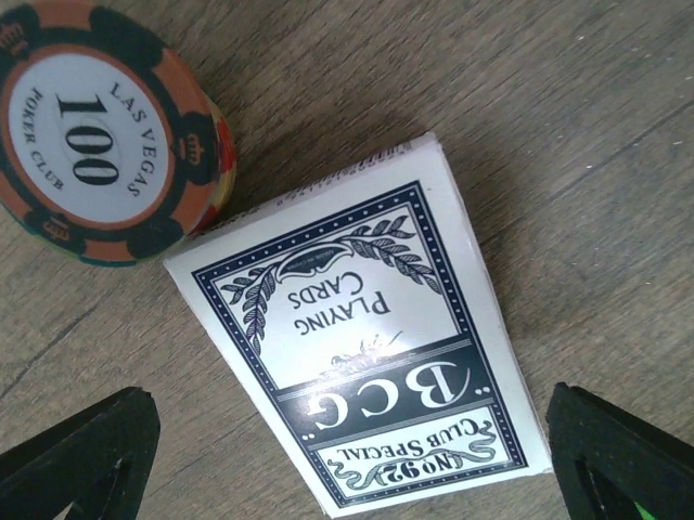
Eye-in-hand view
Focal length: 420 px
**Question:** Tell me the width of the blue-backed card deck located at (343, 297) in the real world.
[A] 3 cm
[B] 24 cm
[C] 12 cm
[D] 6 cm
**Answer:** D

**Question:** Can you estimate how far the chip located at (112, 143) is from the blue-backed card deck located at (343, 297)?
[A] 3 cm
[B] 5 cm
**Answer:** B

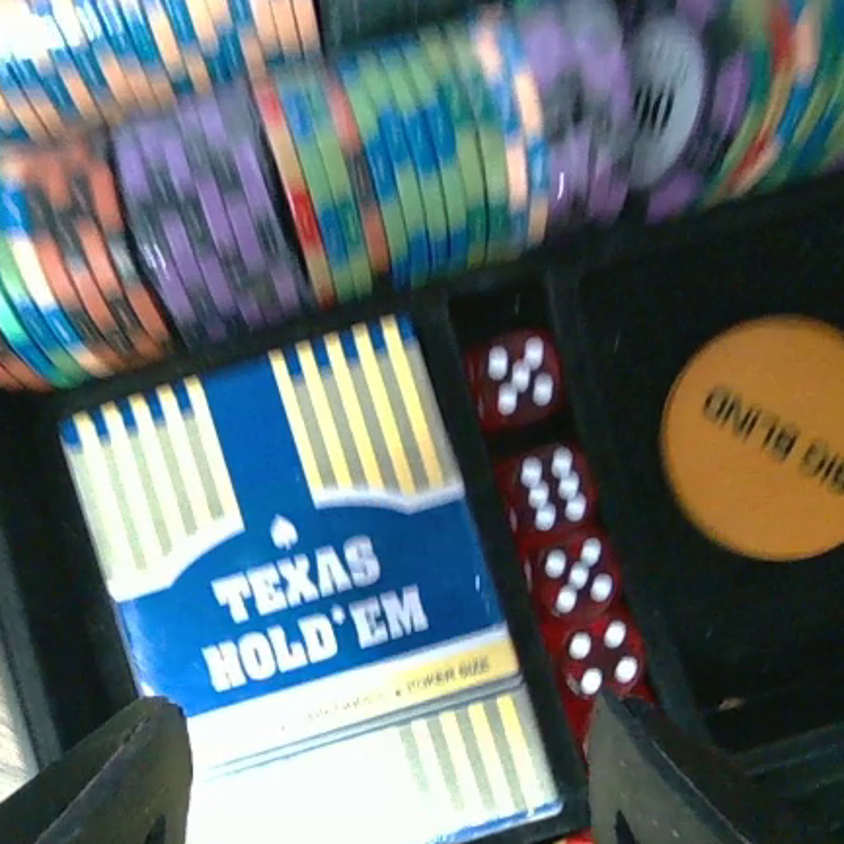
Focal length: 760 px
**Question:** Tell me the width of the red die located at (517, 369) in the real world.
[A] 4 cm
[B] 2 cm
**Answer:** B

